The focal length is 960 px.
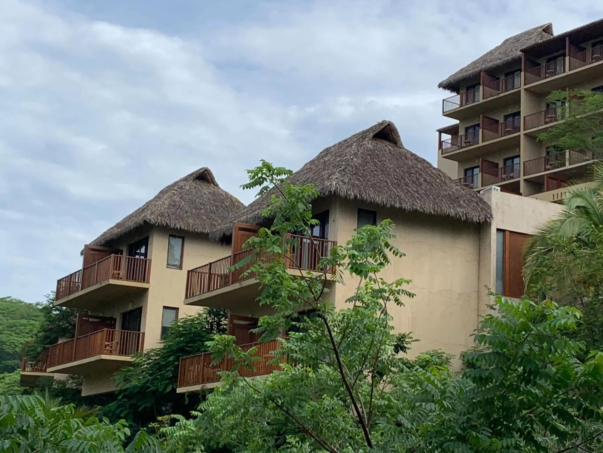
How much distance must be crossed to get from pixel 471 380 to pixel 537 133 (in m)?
39.5

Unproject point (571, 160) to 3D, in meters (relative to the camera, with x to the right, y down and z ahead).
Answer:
(12.69, -3.10, 45.38)

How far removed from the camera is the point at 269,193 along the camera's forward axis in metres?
27.1

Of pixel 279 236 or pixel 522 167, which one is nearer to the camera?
pixel 279 236

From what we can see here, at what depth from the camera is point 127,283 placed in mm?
32312

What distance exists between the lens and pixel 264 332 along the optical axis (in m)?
14.7

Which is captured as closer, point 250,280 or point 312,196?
point 312,196

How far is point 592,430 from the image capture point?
968 centimetres

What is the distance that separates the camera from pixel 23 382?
40.1 metres

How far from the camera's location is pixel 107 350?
104ft

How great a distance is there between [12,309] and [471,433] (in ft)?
218

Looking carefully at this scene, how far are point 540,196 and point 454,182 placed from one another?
1534 cm

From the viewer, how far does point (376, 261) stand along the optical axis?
41.0 ft

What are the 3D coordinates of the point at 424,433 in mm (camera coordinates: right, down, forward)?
(1253, 2115, 9867)

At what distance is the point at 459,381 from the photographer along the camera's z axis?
10.1 metres

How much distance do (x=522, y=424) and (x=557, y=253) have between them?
46.8ft

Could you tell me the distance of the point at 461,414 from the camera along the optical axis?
9.41m

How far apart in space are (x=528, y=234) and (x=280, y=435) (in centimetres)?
1485

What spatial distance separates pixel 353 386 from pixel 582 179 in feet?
114

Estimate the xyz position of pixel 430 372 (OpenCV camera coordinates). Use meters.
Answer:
(1.47, 1.66, 10.96)

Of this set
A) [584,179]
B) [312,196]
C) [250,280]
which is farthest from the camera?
[584,179]

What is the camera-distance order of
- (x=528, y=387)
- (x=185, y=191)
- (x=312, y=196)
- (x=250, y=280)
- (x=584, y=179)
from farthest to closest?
(x=584, y=179) > (x=185, y=191) > (x=250, y=280) > (x=312, y=196) > (x=528, y=387)

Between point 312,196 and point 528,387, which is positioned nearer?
point 528,387
